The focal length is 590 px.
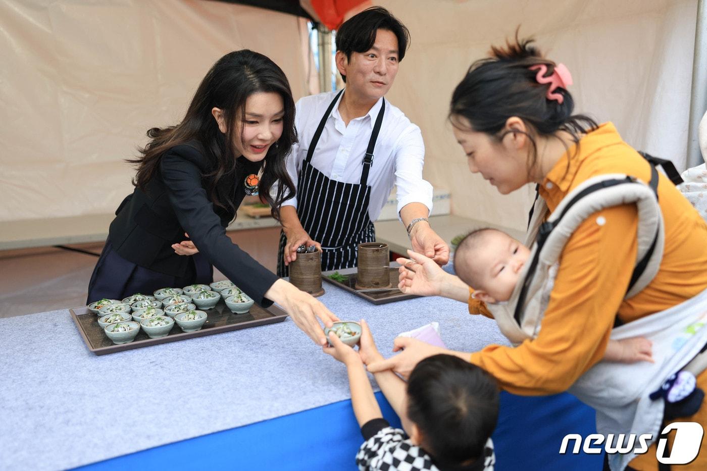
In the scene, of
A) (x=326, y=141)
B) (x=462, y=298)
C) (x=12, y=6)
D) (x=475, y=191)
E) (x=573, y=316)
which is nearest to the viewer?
(x=573, y=316)

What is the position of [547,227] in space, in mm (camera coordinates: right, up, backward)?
(360, 14, -1089)

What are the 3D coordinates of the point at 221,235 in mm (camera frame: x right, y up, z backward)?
(-357, 0, -1597)

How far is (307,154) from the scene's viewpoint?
2500 millimetres

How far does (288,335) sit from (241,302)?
0.21 meters

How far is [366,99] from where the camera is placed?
2.35 metres

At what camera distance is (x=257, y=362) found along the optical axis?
1463 mm

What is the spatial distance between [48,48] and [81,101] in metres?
0.33

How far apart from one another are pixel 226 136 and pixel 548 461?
4.22 ft

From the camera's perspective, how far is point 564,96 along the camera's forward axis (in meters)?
1.14

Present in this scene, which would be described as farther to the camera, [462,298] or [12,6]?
[12,6]

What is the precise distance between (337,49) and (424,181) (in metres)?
0.64

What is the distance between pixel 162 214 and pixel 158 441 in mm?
992

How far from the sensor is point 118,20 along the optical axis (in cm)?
348

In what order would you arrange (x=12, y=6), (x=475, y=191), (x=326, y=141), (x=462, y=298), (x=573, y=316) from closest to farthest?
(x=573, y=316) → (x=462, y=298) → (x=326, y=141) → (x=12, y=6) → (x=475, y=191)

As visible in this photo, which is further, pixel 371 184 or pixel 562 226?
pixel 371 184

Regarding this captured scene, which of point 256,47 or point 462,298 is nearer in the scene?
point 462,298

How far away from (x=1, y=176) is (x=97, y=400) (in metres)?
2.73

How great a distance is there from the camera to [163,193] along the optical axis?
1923 mm

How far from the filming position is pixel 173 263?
2.05m

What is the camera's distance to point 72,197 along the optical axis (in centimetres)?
367

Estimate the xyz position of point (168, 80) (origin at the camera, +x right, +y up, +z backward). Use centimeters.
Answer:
(-118, 99, -375)

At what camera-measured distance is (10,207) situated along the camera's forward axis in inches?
138
